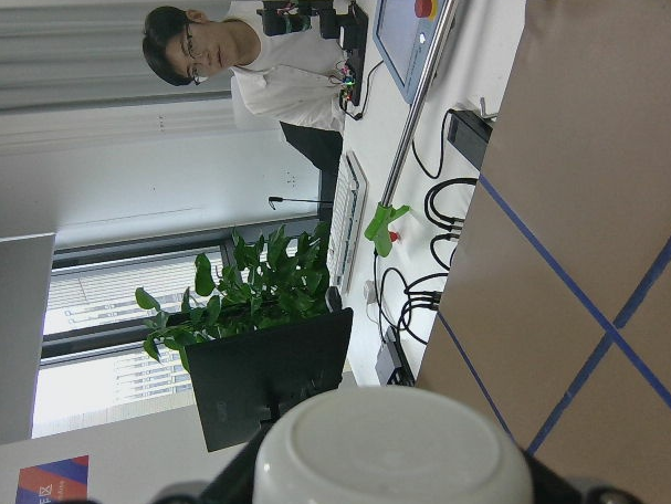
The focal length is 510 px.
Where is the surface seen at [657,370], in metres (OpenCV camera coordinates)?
(0.252, 0.093, 0.401)

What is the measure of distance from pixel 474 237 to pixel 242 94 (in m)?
1.012

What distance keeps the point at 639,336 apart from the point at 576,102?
0.202 m

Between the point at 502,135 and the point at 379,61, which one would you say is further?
the point at 379,61

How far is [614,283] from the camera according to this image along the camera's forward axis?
1.409 feet

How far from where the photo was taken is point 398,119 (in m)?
0.966

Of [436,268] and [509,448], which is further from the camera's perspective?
[436,268]

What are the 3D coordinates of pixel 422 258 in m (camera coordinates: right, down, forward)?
(0.162, 0.011, 0.955)

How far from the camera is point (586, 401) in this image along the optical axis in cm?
48.4

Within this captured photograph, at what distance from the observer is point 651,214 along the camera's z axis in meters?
0.385

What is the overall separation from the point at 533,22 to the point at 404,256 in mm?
611

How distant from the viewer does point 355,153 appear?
4.045 feet

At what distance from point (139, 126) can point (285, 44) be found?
2.344m

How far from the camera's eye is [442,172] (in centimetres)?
83.0

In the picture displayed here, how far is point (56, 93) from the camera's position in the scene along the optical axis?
3135 millimetres

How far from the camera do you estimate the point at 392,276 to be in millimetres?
1111

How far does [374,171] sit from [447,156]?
0.338 metres

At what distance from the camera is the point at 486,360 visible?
0.647m

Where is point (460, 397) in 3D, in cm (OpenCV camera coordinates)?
(17.8, 20.8, 73.3)

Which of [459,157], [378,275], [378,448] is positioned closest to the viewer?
[378,448]

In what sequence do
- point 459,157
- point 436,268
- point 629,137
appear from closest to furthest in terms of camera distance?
point 629,137 < point 459,157 < point 436,268

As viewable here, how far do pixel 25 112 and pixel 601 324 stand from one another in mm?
3523
